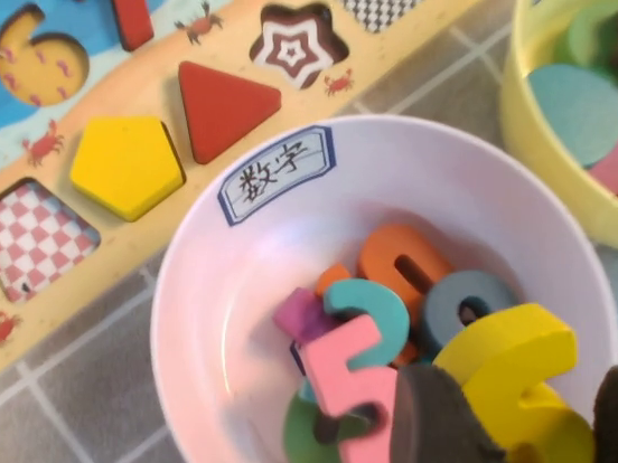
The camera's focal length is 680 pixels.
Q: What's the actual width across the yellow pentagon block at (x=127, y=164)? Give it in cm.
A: Roughly 3.5 centimetres.
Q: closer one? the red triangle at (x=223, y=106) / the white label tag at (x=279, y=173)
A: The white label tag is closest.
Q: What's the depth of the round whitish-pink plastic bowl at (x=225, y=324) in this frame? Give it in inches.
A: Roughly 8.7 inches.
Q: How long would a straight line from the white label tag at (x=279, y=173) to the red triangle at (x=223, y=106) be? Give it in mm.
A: Roughly 48 millimetres in a straight line.
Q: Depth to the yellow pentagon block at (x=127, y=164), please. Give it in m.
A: I'd say 0.226 metres.
